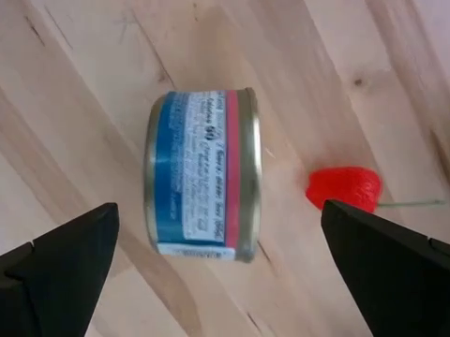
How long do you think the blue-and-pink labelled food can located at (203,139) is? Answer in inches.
Probably 2.8 in.
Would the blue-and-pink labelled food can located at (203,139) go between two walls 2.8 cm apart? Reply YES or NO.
NO
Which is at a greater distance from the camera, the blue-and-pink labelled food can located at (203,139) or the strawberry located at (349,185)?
The strawberry.
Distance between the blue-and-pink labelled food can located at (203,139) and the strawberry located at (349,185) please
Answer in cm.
Estimated: 10.4 cm.
